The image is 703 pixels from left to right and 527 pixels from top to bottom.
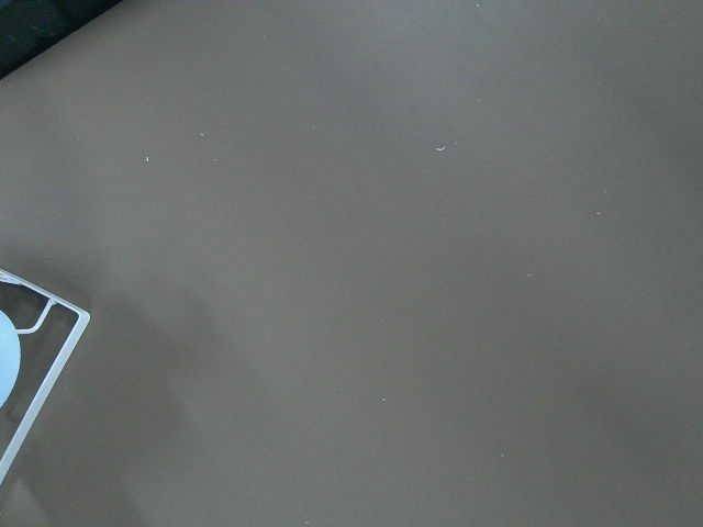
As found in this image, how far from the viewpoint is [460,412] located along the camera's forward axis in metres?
0.371

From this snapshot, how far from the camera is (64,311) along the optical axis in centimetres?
37.6

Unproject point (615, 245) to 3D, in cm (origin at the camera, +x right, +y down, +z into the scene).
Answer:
(20.2, -1.6, 39.2)

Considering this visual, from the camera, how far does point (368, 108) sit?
40.7cm

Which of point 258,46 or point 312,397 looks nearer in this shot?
point 312,397

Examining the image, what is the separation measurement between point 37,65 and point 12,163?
0.083 m

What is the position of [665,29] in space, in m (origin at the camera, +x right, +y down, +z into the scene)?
(0.260, -0.197, 0.421)

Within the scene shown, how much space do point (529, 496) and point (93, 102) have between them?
0.444 meters

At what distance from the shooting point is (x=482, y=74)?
41.2 centimetres

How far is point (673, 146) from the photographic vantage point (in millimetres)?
405

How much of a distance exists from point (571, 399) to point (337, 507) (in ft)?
0.611

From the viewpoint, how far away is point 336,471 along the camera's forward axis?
363mm

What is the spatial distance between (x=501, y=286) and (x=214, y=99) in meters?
0.267

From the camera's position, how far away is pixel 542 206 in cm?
39.6

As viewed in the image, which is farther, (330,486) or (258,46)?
(258,46)

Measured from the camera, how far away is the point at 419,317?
1.251 ft

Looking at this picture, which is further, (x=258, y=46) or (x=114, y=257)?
(x=258, y=46)

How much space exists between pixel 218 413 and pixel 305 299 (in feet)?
0.339

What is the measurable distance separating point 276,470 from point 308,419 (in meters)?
0.041

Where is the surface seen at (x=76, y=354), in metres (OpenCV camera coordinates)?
(-0.202, 0.064, 0.374)

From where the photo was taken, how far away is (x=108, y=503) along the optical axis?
358mm
